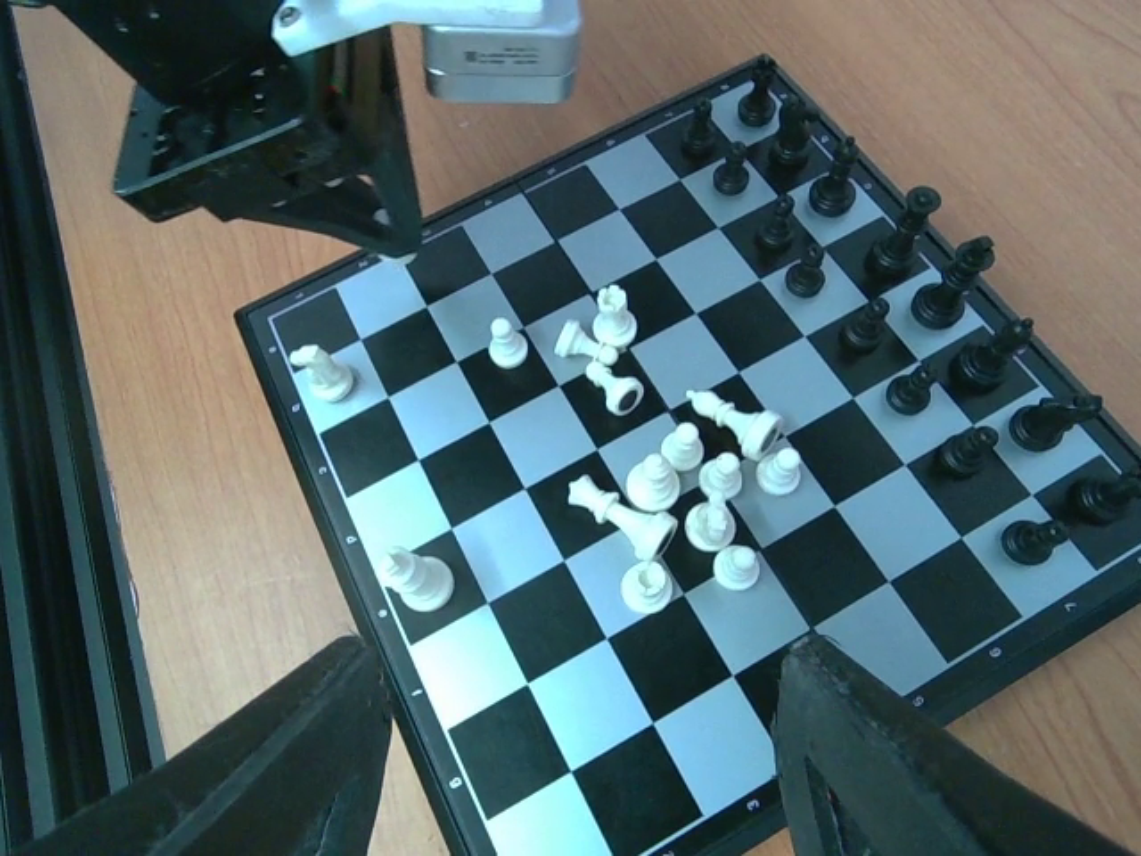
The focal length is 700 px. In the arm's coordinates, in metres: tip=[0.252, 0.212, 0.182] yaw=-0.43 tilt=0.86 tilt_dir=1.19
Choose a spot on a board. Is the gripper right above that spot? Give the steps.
Board: pixel (583, 726)
Going straight down, the gripper lands at: (608, 705)
Gap right in the image ≈ -0.008 m
Gap up in the image ≈ -0.006 m
Image right, in the arm's axes = (cos(yaw), sin(yaw)) = (cos(-0.43), sin(-0.43)) = (0.909, -0.417)
Image up, in the arm's axes = (-sin(yaw), cos(yaw)) = (0.417, 0.909)
Move = gap right × image right + gap up × image up = -0.008 × (0.909, -0.417) + (-0.006) × (0.417, 0.909) = (-0.010, -0.002) m
Goal = tip + move = (0.252, 0.212) + (-0.010, -0.002) = (0.242, 0.210) m
Distance to move = √((-0.010)² + (-0.002)²) = 0.010 m
Lined up (within 0.02 m)? 0.010 < 0.02, so yes
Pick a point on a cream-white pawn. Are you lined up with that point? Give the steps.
Cream-white pawn: pixel (778, 471)
Going straight down, the gripper lands at: (608, 705)
Gap right in the image ≈ 0.061 m
Gap up in the image ≈ 0.078 m
Image right, in the arm's axes = (cos(yaw), sin(yaw)) = (cos(-0.43), sin(-0.43)) = (0.909, -0.417)
Image up, in the arm's axes = (-sin(yaw), cos(yaw)) = (0.417, 0.909)
Move = gap right × image right + gap up × image up = 0.061 × (0.909, -0.417) + 0.078 × (0.417, 0.909) = (0.088, 0.045) m
Goal = tip + move = (0.252, 0.212) + (0.088, 0.045) = (0.340, 0.257) m
Distance to move = √(0.088² + 0.045²) = 0.099 m
Lined up (within 0.02 m)? 0.099 ≥ 0.02, so no
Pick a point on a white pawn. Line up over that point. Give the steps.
White pawn: pixel (330, 378)
Going straight down, the gripper lands at: (608, 705)
Gap right in the image ≈ -0.110 m
Gap up in the image ≈ 0.121 m
Image right, in the arm's axes = (cos(yaw), sin(yaw)) = (cos(-0.43), sin(-0.43)) = (0.909, -0.417)
Image up, in the arm's axes = (-sin(yaw), cos(yaw)) = (0.417, 0.909)
Move = gap right × image right + gap up × image up = -0.110 × (0.909, -0.417) + 0.121 × (0.417, 0.909) = (-0.050, 0.156) m
Goal = tip + move = (0.252, 0.212) + (-0.050, 0.156) = (0.202, 0.368) m
Distance to move = √((-0.050)² + 0.156²) = 0.164 m
Already lined up (within 0.02 m)? 0.164 ≥ 0.02, so no
